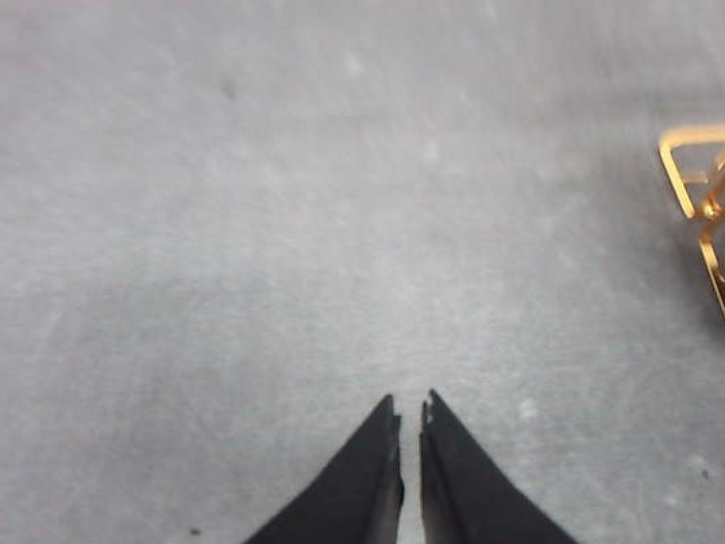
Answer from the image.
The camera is 279mm above the tabletop.
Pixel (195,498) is 0mm above the tabletop.
